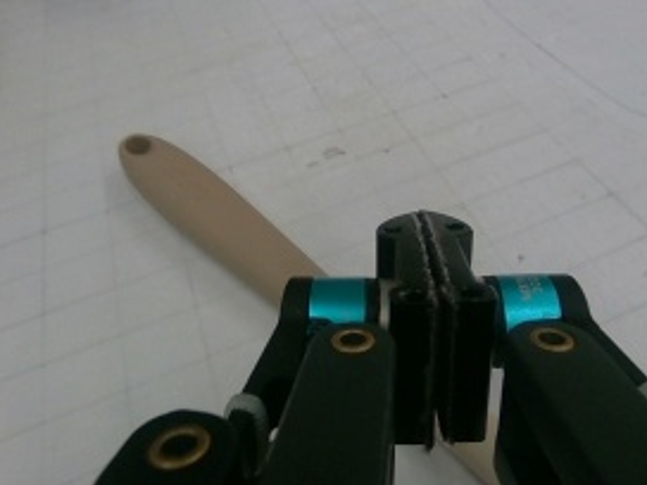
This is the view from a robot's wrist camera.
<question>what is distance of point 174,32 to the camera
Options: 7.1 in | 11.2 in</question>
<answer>11.2 in</answer>
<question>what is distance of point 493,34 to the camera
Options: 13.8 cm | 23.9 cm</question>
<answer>23.9 cm</answer>
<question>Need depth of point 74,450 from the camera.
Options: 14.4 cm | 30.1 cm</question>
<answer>14.4 cm</answer>
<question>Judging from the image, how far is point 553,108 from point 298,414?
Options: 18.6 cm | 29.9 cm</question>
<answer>18.6 cm</answer>
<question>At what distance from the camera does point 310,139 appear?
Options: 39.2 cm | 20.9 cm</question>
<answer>20.9 cm</answer>
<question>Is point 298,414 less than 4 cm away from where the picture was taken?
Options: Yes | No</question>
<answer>No</answer>
